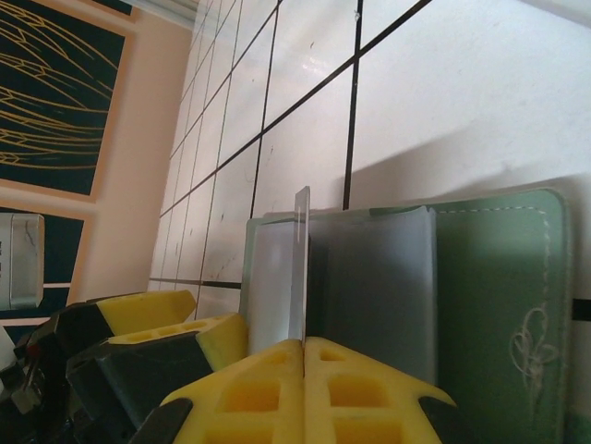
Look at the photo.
Depth to the spot at column 302, row 383, please. Reply in plain English. Answer: Around 0.069 meters.
the depth at the white tiled table located at column 443, row 83? Reply in plain English. Answer: I'd say 0.110 meters.
Give me the direct distance from the wallet located at column 498, row 305 to the white tiled table located at column 443, row 83. Reply in plain English. Answer: Estimated: 0.067 meters.
quick check: the wallet located at column 498, row 305 or the spot at column 376, row 326 closer to cam? Reply in plain English. Answer: Closer: the wallet located at column 498, row 305
depth of the spot at column 95, row 95
Reply in plain English. Answer: Around 0.637 meters.
How far does the spot at column 47, row 317 lie from the point of view of this shot? Reply in plain English. Answer: 0.566 meters from the camera.
